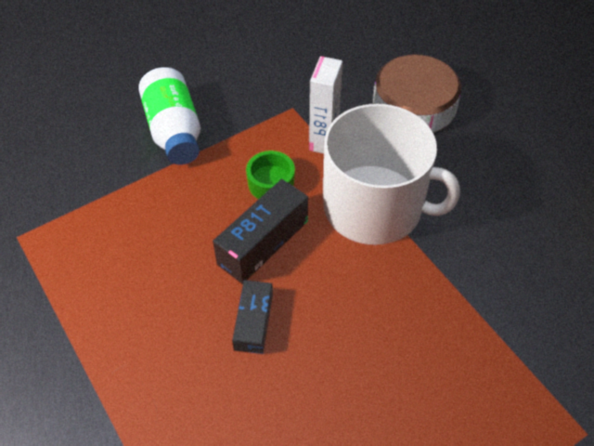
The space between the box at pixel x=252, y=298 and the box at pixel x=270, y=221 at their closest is 0.7 cm.
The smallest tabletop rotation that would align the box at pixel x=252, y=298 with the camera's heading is 7 deg.
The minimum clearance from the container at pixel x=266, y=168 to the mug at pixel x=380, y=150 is 2.9 cm.
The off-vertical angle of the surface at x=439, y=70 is 90 deg.
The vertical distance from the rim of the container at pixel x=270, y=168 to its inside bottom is 1.6 cm.
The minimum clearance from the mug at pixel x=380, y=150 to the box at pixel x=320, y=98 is 2.5 cm.
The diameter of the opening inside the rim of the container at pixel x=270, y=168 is 3.7 cm.
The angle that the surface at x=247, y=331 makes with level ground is 0 deg.
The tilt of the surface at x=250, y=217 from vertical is 90 deg.
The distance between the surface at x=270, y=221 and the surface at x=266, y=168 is 9.3 cm.
